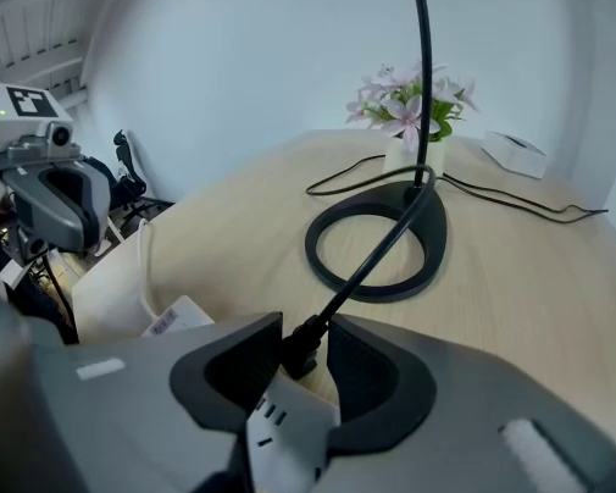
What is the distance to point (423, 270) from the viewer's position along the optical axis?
14.8 cm

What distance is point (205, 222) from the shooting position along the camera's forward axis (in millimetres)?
274

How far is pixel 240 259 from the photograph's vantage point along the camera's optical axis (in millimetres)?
206

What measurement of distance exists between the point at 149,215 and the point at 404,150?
3.031 metres

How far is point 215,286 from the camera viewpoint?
0.596 ft

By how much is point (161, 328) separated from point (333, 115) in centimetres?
88.5

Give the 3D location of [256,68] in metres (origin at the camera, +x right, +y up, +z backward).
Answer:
(-0.246, 0.848, -0.632)

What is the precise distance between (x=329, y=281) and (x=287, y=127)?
90.8 centimetres

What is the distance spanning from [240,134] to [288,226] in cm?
101.3

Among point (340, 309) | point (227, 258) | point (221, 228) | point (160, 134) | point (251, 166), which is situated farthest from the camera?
point (160, 134)

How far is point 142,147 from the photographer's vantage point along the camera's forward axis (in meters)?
1.393

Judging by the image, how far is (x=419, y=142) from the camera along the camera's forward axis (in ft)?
0.614

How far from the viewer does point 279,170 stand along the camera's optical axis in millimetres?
398

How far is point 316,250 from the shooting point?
7.55 inches

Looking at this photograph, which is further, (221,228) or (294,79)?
(294,79)

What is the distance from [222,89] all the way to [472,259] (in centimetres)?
125.9

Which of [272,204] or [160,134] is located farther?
[160,134]

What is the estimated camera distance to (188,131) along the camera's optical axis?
1055 millimetres

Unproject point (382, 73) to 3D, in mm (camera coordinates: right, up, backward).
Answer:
(111, 246, -189)

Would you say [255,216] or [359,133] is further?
[359,133]

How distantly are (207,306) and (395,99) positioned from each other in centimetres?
32.5

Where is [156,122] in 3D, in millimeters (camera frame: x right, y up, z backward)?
(-1317, 1037, -1094)

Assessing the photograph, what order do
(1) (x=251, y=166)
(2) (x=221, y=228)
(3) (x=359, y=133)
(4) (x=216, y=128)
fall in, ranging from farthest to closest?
(4) (x=216, y=128) → (3) (x=359, y=133) → (1) (x=251, y=166) → (2) (x=221, y=228)
